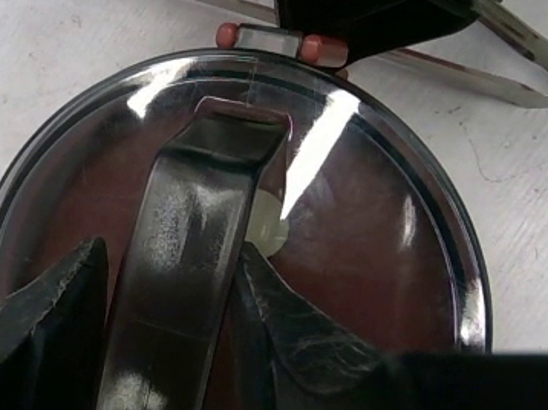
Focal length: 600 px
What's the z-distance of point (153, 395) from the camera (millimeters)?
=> About 119 millimeters from the camera.
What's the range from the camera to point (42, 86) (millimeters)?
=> Point (42, 86) sits about 323 millimeters away.
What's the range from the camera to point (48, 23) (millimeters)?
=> Roughly 323 millimeters.
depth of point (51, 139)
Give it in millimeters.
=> The camera is 162 millimeters from point (51, 139).
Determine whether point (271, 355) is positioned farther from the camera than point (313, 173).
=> No
